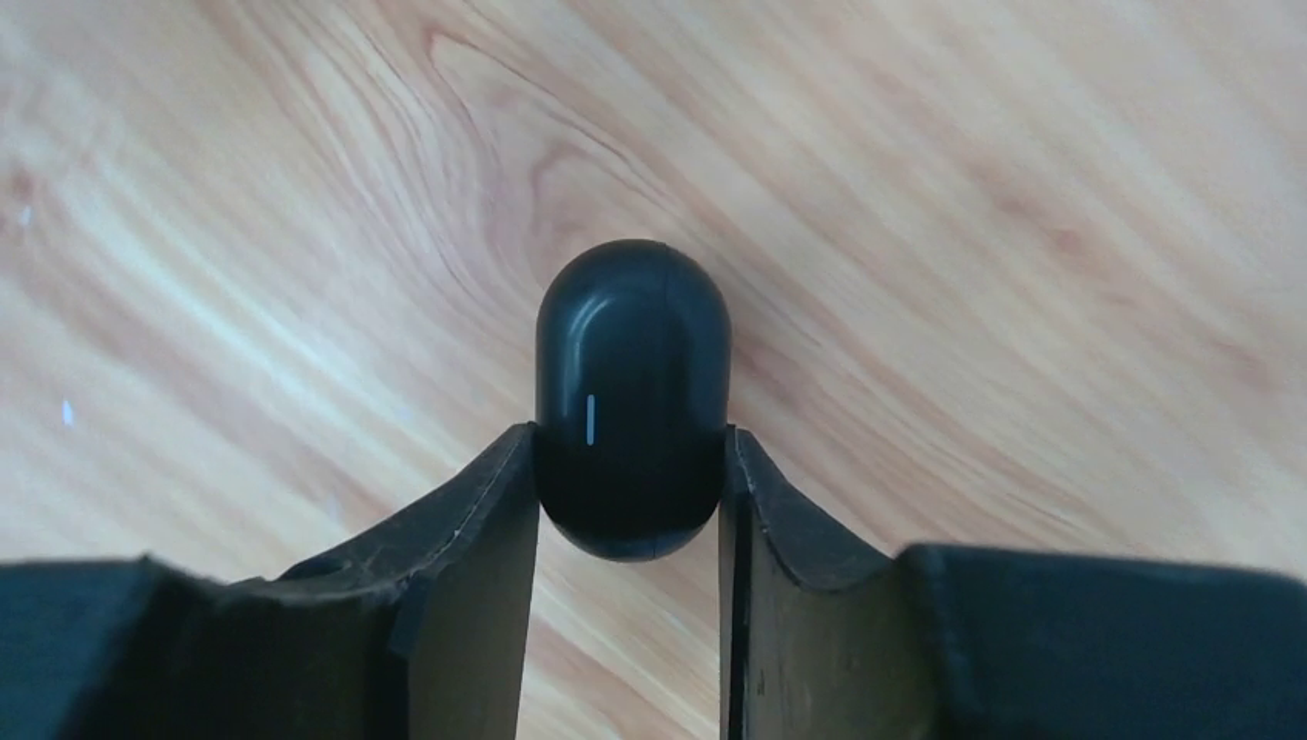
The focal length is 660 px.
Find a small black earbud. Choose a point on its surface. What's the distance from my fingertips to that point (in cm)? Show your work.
Where the fingertips would meet: at (620, 446), depth ≈ 14.9 cm
Small black earbud: at (632, 324), depth ≈ 12.1 cm
Forward = object depth - fingertip depth = 12.1 - 14.9 = -2.8 cm
Right of the fingertips ≈ 0.3 cm
Down from the fingertips ≈ -2.6 cm
Total distance = √(forward² + right² + down²) = √((-2.8)² + 0.3² + (-2.6)²) = 3.8 cm
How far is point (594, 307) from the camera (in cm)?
12.0
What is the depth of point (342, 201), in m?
0.166
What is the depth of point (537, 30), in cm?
15.9
